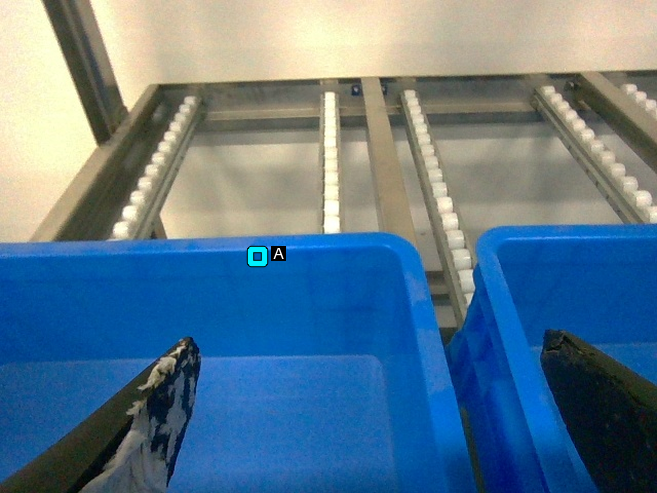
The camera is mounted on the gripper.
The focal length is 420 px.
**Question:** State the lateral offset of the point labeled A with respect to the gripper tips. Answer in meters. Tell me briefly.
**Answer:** Around 0.069 m left.

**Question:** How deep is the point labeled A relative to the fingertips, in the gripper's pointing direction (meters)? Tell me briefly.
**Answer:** Around 0.198 m forward.

